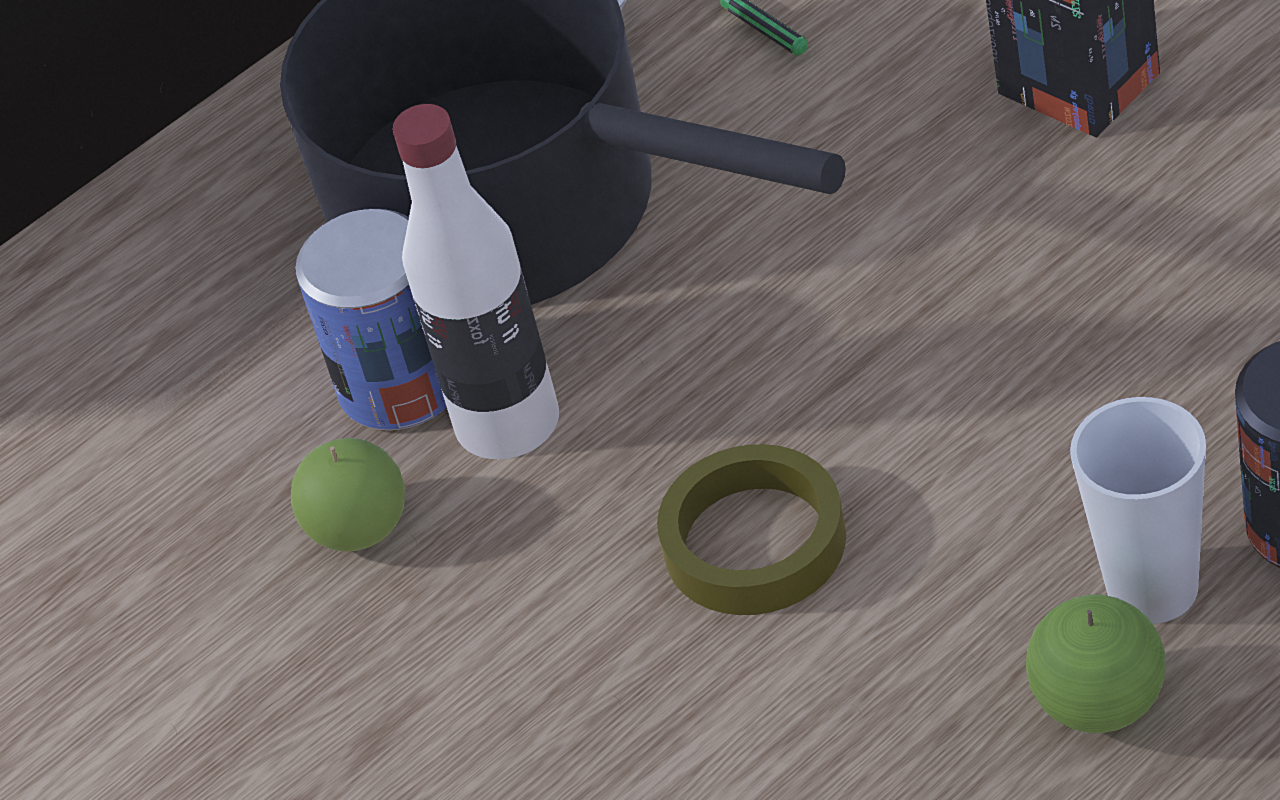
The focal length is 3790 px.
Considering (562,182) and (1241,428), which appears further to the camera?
(562,182)

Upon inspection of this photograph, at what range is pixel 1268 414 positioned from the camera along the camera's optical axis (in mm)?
1889

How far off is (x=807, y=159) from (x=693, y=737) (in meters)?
0.314

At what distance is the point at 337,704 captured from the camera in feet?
6.583

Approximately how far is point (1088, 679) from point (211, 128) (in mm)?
731

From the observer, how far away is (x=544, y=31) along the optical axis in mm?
2263

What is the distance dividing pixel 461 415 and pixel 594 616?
147 millimetres

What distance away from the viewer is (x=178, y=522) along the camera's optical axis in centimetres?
211.2

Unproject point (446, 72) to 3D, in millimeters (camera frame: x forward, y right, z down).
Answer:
(2294, -117, -198)

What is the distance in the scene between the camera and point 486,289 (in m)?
2.008

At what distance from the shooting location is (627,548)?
6.709ft

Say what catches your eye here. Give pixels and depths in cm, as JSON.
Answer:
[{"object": "bottle", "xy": [471, 298], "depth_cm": 200.8}]

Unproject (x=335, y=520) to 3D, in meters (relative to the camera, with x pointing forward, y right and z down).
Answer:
(2.038, -0.164, 0.065)

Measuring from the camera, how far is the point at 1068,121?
2.200 m

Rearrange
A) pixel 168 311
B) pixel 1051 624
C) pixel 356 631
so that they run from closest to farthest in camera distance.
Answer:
pixel 1051 624 → pixel 356 631 → pixel 168 311

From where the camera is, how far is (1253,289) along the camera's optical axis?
6.871 feet

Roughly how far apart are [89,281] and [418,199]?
349 mm

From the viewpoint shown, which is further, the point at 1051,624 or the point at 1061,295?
the point at 1061,295
